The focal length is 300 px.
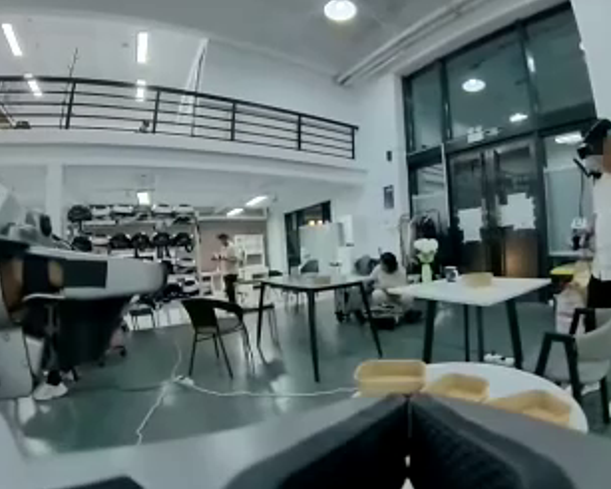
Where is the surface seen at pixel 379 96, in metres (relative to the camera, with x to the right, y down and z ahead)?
(1.323, -2.993, 5.561)

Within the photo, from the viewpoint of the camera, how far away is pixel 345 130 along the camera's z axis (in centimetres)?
609.0

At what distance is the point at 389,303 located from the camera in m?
3.556

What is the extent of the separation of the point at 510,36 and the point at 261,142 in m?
4.589

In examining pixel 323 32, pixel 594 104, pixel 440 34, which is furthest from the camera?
pixel 323 32

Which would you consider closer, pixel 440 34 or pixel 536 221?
pixel 536 221

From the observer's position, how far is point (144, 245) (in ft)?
15.196

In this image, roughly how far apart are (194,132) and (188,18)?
2021 millimetres

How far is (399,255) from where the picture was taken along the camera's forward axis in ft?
17.222

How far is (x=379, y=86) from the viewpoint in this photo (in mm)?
5551

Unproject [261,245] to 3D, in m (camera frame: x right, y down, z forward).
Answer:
(-1.004, 0.023, 7.180)

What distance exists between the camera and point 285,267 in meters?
7.441

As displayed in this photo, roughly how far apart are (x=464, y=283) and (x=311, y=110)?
5.261 m

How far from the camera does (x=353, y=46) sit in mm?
5785

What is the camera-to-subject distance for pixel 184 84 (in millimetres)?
6679

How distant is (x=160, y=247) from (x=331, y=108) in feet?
13.478

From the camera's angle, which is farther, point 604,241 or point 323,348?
point 323,348

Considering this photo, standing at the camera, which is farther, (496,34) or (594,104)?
(496,34)

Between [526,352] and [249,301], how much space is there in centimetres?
518.5

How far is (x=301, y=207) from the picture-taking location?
738.9 cm

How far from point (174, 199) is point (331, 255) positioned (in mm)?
3394

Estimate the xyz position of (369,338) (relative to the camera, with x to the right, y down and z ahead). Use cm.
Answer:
(64.2, 101.8, 310.4)

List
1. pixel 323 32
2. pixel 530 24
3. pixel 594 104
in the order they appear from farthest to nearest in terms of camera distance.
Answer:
pixel 323 32 → pixel 530 24 → pixel 594 104
